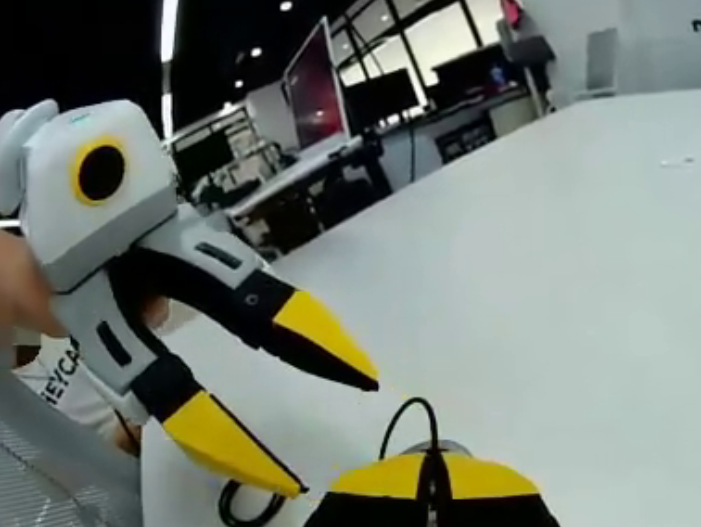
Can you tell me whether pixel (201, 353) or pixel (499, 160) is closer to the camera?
Measured from the camera, the closer of pixel (201, 353) and pixel (499, 160) is pixel (201, 353).
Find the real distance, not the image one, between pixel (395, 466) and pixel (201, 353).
The distance separating pixel (395, 466) and pixel (201, 353) is roughly 37.9 centimeters.
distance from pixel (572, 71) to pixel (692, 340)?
Between pixel (572, 71) and pixel (692, 340), the distance is 246.3 centimeters.
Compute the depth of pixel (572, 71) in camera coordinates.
In this image, the depth of pixel (572, 71) is roughly 192.9 centimeters.
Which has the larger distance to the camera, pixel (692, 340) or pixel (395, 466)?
For pixel (692, 340) versus pixel (395, 466), the deeper object is pixel (692, 340).
